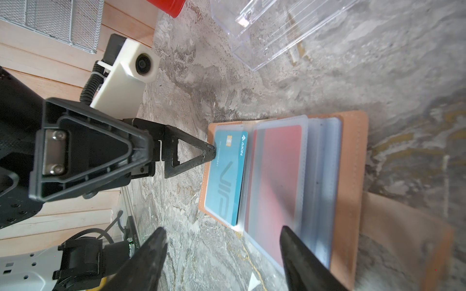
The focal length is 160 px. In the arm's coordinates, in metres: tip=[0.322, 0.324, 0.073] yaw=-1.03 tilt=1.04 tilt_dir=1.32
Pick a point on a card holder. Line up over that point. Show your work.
Card holder: pixel (353, 150)
Going straight down, the gripper lands at: (271, 223)
Error right in the image ≈ 0.056 m
Error up in the image ≈ 0.046 m
Image right, in the arm's axes = (cos(yaw), sin(yaw)) = (cos(-1.03), sin(-1.03)) = (0.515, -0.857)
Image up, in the arm's axes = (-sin(yaw), cos(yaw)) = (0.857, 0.515)
Move = error right * image right + error up * image up = 0.056 * (0.515, -0.857) + 0.046 * (0.857, 0.515) = (0.068, -0.024) m
Target = tip + move = (0.322, 0.324) + (0.068, -0.024) = (0.390, 0.300) m
Length of the move = sqrt(0.068^2 + (-0.024)^2) = 0.072 m
Already lined up (within 0.02 m)? 0.072 >= 0.02, so no
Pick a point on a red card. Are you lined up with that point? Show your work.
Red card: pixel (277, 176)
Going straight down, the gripper lands at: (271, 223)
Error right in the image ≈ 0.008 m
Error up in the image ≈ 0.033 m
Image right, in the arm's axes = (cos(yaw), sin(yaw)) = (cos(-1.03), sin(-1.03)) = (0.515, -0.857)
Image up, in the arm's axes = (-sin(yaw), cos(yaw)) = (0.857, 0.515)
Move = error right * image right + error up * image up = 0.008 * (0.515, -0.857) + 0.033 * (0.857, 0.515) = (0.032, 0.010) m
Target = tip + move = (0.322, 0.324) + (0.032, 0.010) = (0.354, 0.334) m
Length of the move = sqrt(0.032^2 + 0.010^2) = 0.034 m
Lined up (within 0.02 m)? 0.034 >= 0.02, so no
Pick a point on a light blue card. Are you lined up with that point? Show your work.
Light blue card: pixel (226, 173)
Going straight down, the gripper lands at: (271, 223)
Error right in the image ≈ -0.055 m
Error up in the image ≈ 0.035 m
Image right, in the arm's axes = (cos(yaw), sin(yaw)) = (cos(-1.03), sin(-1.03)) = (0.515, -0.857)
Image up, in the arm's axes = (-sin(yaw), cos(yaw)) = (0.857, 0.515)
Move = error right * image right + error up * image up = -0.055 * (0.515, -0.857) + 0.035 * (0.857, 0.515) = (0.002, 0.065) m
Target = tip + move = (0.322, 0.324) + (0.002, 0.065) = (0.324, 0.389) m
Length of the move = sqrt(0.002^2 + 0.065^2) = 0.065 m
Lined up (within 0.02 m)? 0.065 >= 0.02, so no
